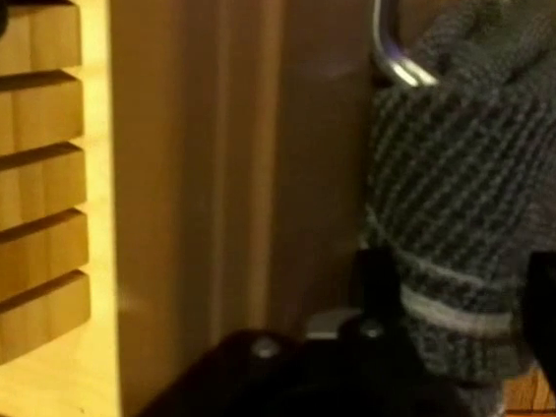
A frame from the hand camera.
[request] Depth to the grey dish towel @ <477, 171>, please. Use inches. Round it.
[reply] As far as I can tell, the grey dish towel @ <477, 171> is 7 in from the camera.
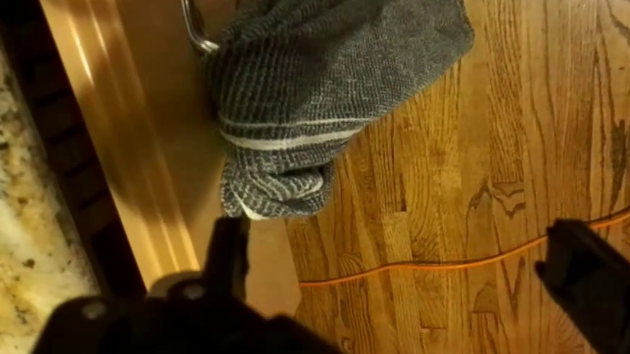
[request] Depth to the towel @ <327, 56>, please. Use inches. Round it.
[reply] As far as I can tell, the towel @ <327, 56> is 12 in from the camera.
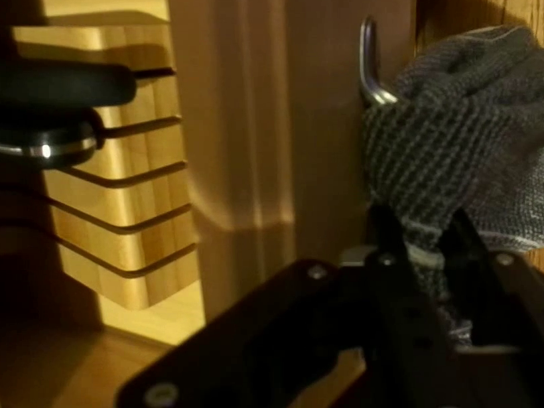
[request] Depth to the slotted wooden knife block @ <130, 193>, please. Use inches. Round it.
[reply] As far as I can tell, the slotted wooden knife block @ <130, 193> is 9 in from the camera.
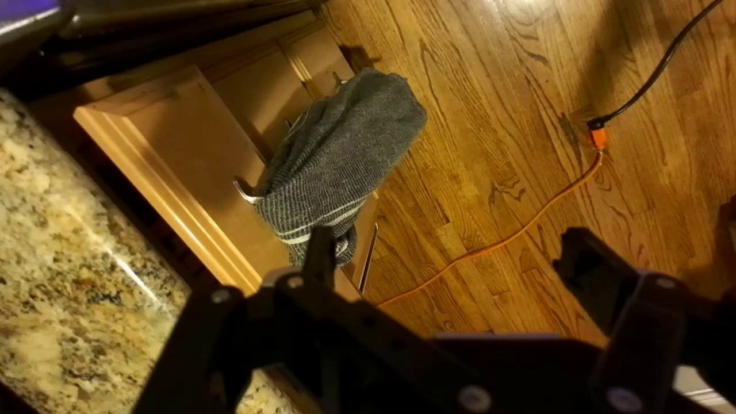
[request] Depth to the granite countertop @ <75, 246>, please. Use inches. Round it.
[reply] As far as I can tell, the granite countertop @ <75, 246> is 10 in from the camera.
